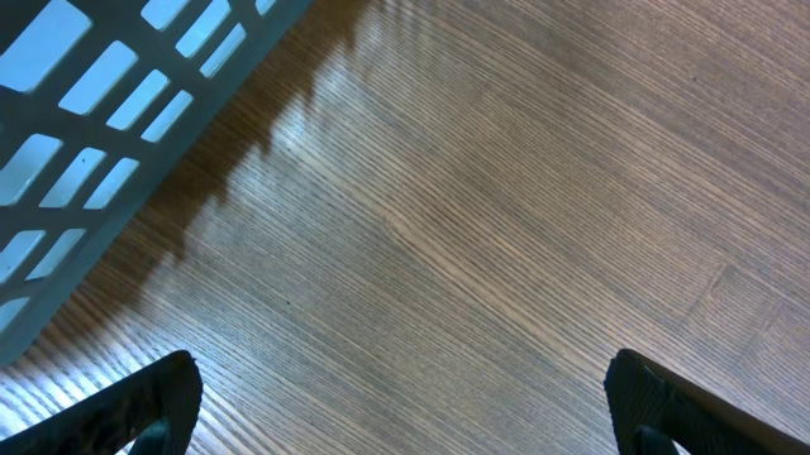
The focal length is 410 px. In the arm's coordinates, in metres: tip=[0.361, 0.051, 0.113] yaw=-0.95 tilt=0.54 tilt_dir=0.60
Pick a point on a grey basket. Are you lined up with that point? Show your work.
Grey basket: at (124, 70)
Where the gripper would land: (402, 312)
Error right in the picture ≈ -0.094 m
Error up in the picture ≈ 0.090 m
Picture right, in the arm's axes = (cos(yaw), sin(yaw)) = (cos(-0.95), sin(-0.95)) = (0.582, -0.813)
Picture up, in the arm's axes = (-sin(yaw), cos(yaw)) = (0.813, 0.582)
Move = error right × picture right + error up × picture up = -0.094 × (0.582, -0.813) + 0.090 × (0.813, 0.582) = (0.018, 0.129) m
Target = tip + move = (0.361, 0.051) + (0.018, 0.129) = (0.379, 0.180) m
Distance to move = √(0.018² + 0.129²) = 0.130 m
Lined up (within 0.02 m)? 0.130 ≥ 0.02, so no
